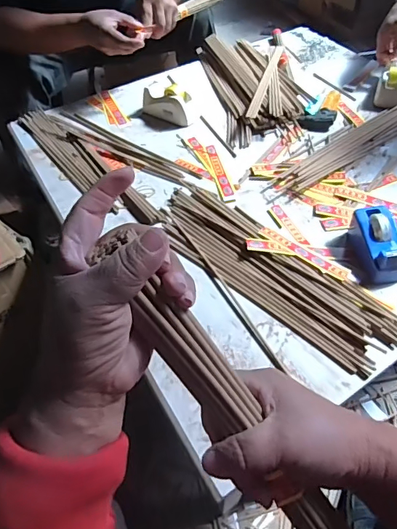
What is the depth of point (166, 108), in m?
0.851
